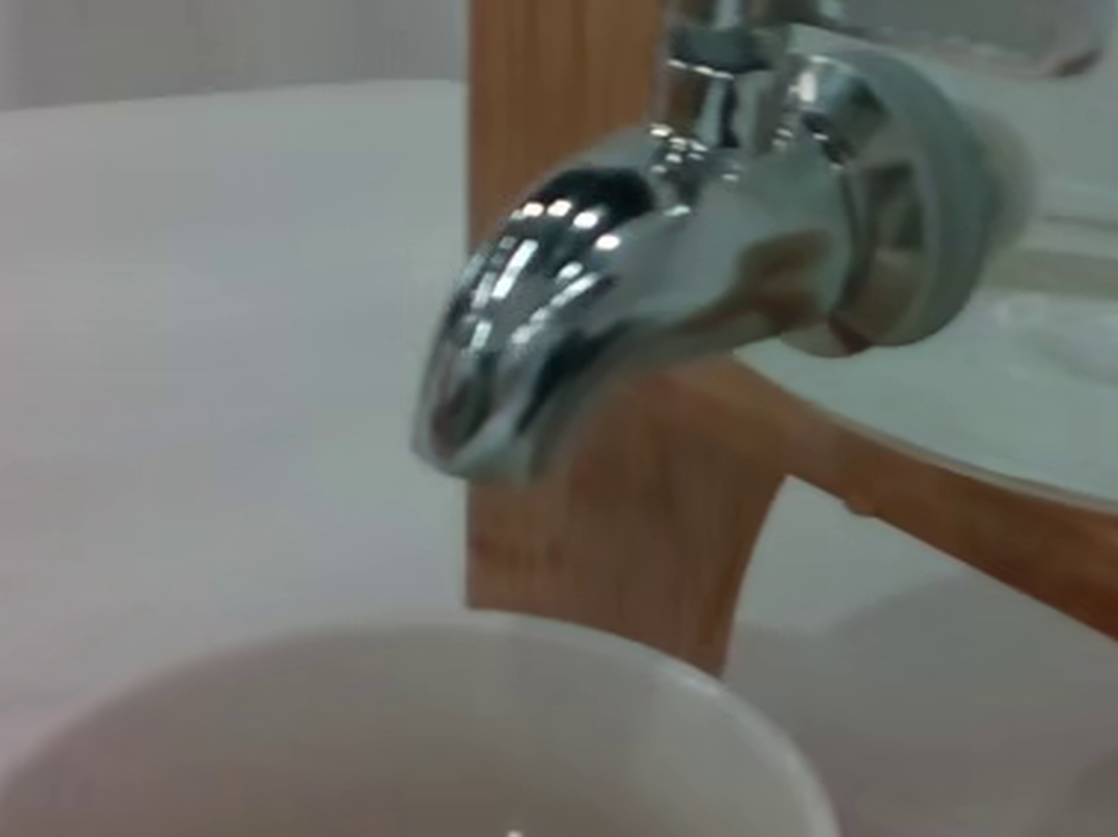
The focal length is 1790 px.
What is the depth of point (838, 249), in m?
0.188
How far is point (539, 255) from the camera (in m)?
0.175
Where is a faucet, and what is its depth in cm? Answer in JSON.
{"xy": [803, 196], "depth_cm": 18.4}
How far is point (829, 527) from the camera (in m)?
0.410
